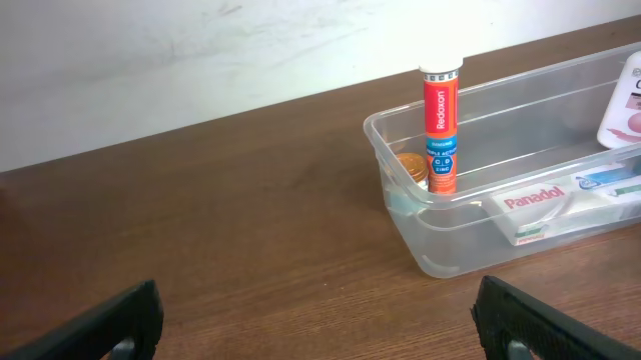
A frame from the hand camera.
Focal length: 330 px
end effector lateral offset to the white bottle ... right by 30.3 centimeters
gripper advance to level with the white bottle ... 24.7 centimeters
